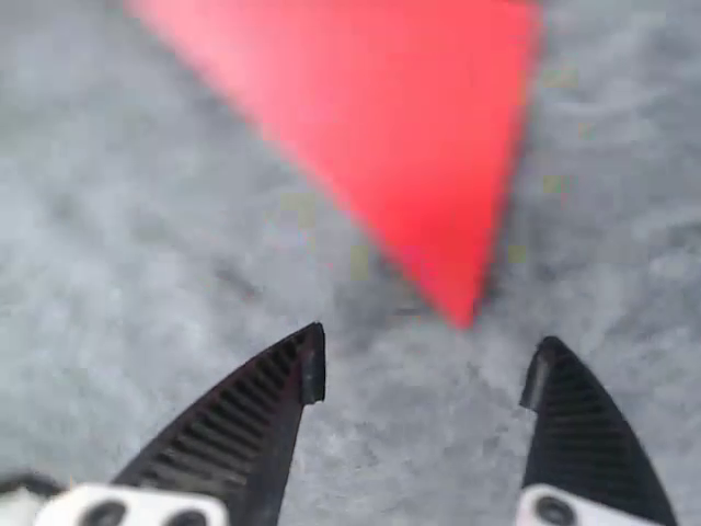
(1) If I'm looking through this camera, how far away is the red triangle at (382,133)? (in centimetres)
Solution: Depth: 10.3 cm.
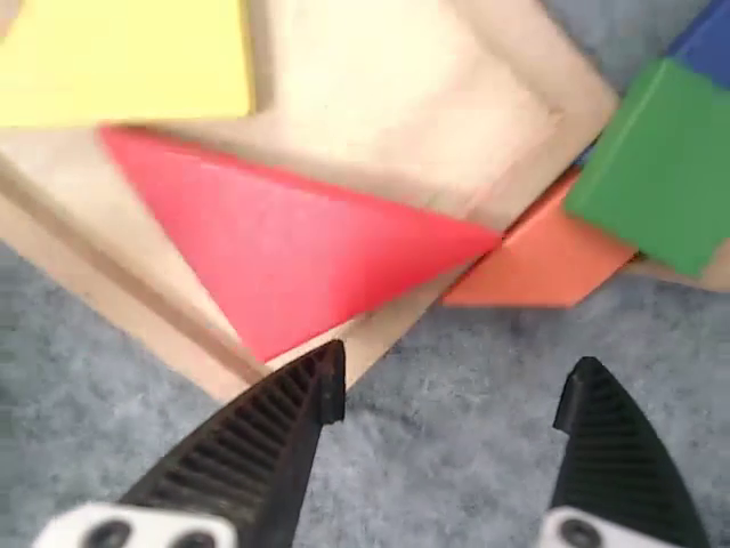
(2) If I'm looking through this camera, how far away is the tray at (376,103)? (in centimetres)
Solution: Depth: 12.5 cm.
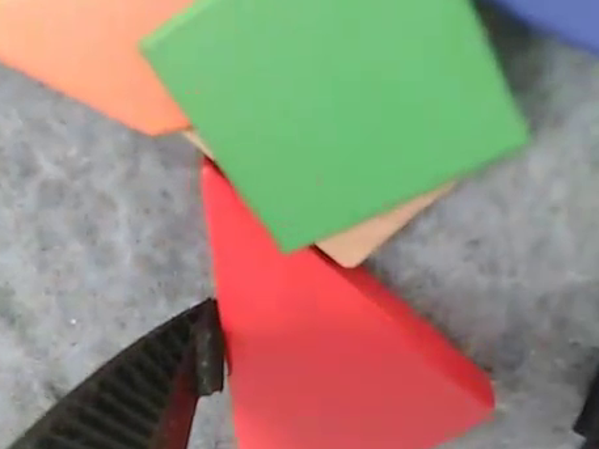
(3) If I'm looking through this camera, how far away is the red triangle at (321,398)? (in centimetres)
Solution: Depth: 11.4 cm.
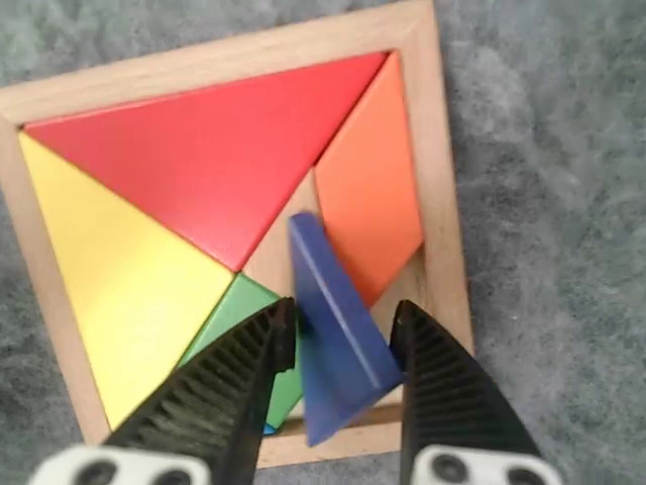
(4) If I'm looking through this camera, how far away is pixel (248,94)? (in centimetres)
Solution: Depth: 11.8 cm.
